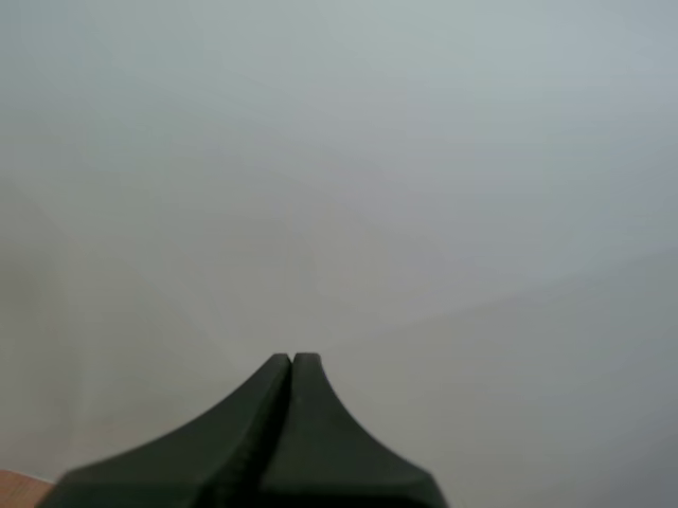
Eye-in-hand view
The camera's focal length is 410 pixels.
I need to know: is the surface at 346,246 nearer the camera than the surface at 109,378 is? Yes
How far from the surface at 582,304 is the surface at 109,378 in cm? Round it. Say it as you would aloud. Forty-six centimetres
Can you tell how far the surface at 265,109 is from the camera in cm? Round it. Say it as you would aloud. Thirty-one centimetres
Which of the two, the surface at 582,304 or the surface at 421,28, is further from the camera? The surface at 582,304
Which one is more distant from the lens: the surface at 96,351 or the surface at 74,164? The surface at 96,351
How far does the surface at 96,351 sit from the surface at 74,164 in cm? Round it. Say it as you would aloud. Nineteen centimetres
